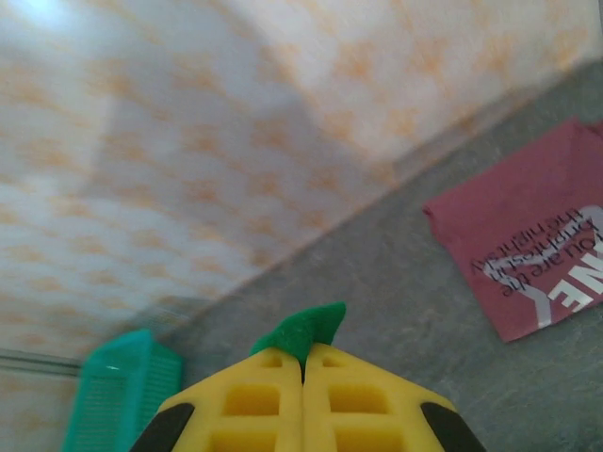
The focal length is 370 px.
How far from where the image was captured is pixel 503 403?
392 mm

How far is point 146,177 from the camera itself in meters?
0.515

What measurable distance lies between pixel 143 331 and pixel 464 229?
23.82 inches

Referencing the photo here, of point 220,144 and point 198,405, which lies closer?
point 198,405

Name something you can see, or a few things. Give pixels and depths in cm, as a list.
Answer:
- folded maroon t-shirt (528,250): 41.4 cm

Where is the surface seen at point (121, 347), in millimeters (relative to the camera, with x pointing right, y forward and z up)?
(-385, 763, -259)

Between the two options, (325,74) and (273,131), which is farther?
(273,131)

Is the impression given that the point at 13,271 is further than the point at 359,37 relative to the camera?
Yes

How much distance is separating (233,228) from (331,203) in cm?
17.2

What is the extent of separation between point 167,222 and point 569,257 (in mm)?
541

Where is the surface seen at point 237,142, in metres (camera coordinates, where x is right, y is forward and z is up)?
(-0.091, 0.499, 0.109)

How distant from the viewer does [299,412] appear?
6.1 centimetres

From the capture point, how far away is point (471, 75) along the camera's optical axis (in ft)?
1.598

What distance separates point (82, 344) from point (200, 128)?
2.168ft

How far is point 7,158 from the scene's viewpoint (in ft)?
1.486

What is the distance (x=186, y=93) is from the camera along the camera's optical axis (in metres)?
0.433

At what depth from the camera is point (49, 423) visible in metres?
0.803

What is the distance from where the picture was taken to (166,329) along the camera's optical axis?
2.763 feet
